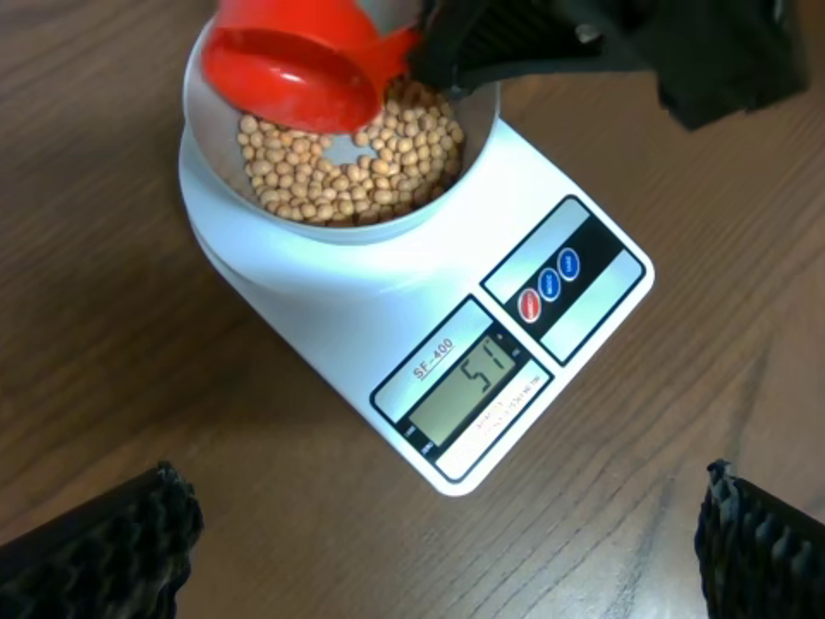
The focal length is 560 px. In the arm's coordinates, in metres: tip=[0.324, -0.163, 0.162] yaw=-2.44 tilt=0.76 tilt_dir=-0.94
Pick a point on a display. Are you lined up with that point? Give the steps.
Display: pixel (473, 379)
Spot straight below the gripper: (425, 490)
Gap right in the picture ≈ 0.021 m
Gap up in the picture ≈ 0.049 m
Picture right, in the arm's axes = (cos(yaw), sin(yaw)) = (cos(-2.44), sin(-2.44)) = (-0.764, -0.645)
Picture up, in the arm's axes = (-sin(yaw), cos(yaw)) = (0.645, -0.764)
Move = gap right * picture right + gap up * picture up = 0.021 * (-0.764, -0.645) + 0.049 * (0.645, -0.764) = (0.016, -0.051) m
Goal = tip + move = (0.324, -0.163) + (0.016, -0.051) = (0.340, -0.214) m
Length of the move = sqrt(0.016^2 + (-0.051)^2) = 0.053 m
Lined up (within 0.02 m)? 0.053 >= 0.02, so no
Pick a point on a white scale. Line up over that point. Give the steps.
White scale: pixel (451, 318)
Spot straight below the gripper: (425, 490)
Gap right in the picture ≈ 0.009 m
Gap up in the picture ≈ 0.076 m
Picture right, in the arm's axes = (cos(yaw), sin(yaw)) = (cos(-2.44), sin(-2.44)) = (-0.764, -0.645)
Picture up, in the arm's axes = (-sin(yaw), cos(yaw)) = (0.645, -0.764)
Move = gap right * picture right + gap up * picture up = 0.009 * (-0.764, -0.645) + 0.076 * (0.645, -0.764) = (0.042, -0.064) m
Goal = tip + move = (0.324, -0.163) + (0.042, -0.064) = (0.366, -0.227) m
Length of the move = sqrt(0.042^2 + (-0.064)^2) = 0.077 m
Already lined up (within 0.02 m)? 0.077 >= 0.02, so no
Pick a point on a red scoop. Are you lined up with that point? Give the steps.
Red scoop: pixel (301, 62)
Spot straight below the gripper: (425, 490)
Gap right in the picture ≈ -0.050 m
Gap up in the picture ≈ 0.147 m
Picture right, in the arm's axes = (cos(yaw), sin(yaw)) = (cos(-2.44), sin(-2.44)) = (-0.764, -0.645)
Picture up, in the arm's axes = (-sin(yaw), cos(yaw)) = (0.645, -0.764)
Move = gap right * picture right + gap up * picture up = -0.050 * (-0.764, -0.645) + 0.147 * (0.645, -0.764) = (0.133, -0.080) m
Goal = tip + move = (0.324, -0.163) + (0.133, -0.080) = (0.457, -0.243) m
Length of the move = sqrt(0.133^2 + (-0.080)^2) = 0.155 m
Lined up (within 0.02 m)? 0.155 >= 0.02, so no
